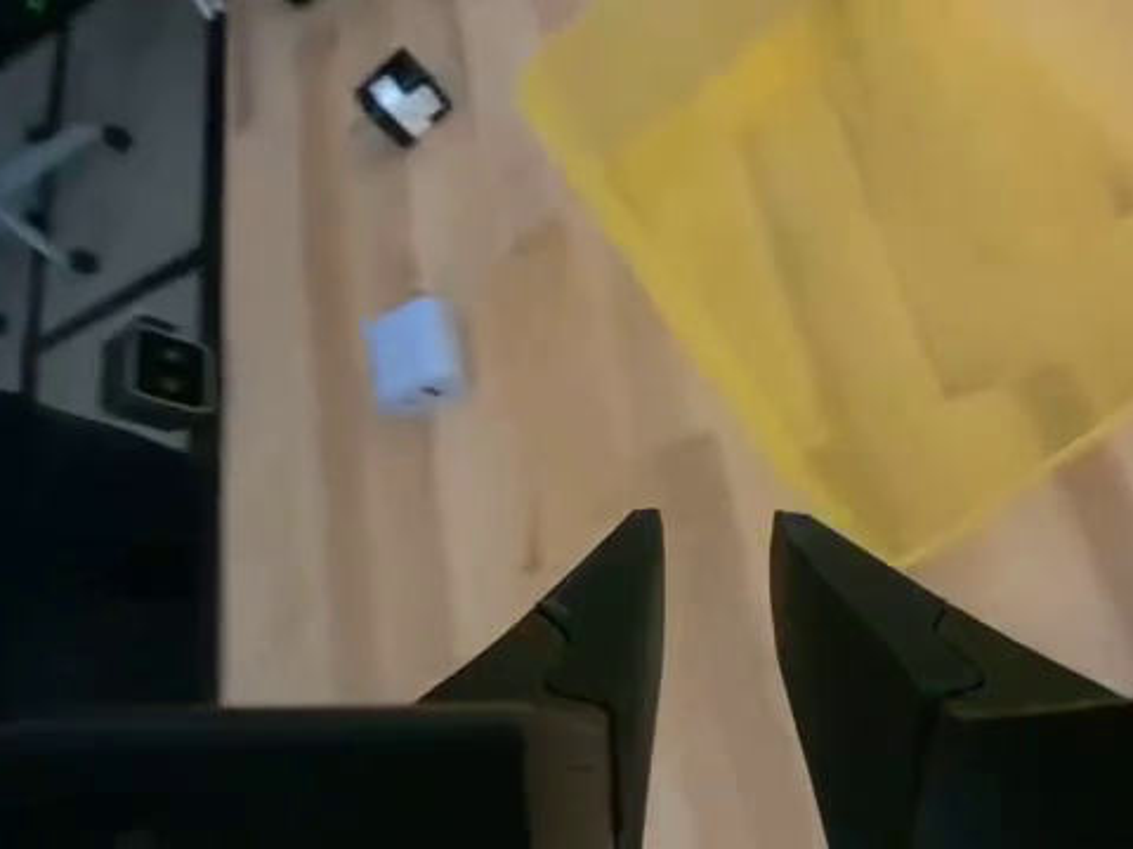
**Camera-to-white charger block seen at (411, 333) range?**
36.0 centimetres

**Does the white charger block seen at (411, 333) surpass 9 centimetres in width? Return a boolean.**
false

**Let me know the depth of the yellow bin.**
29.7 centimetres

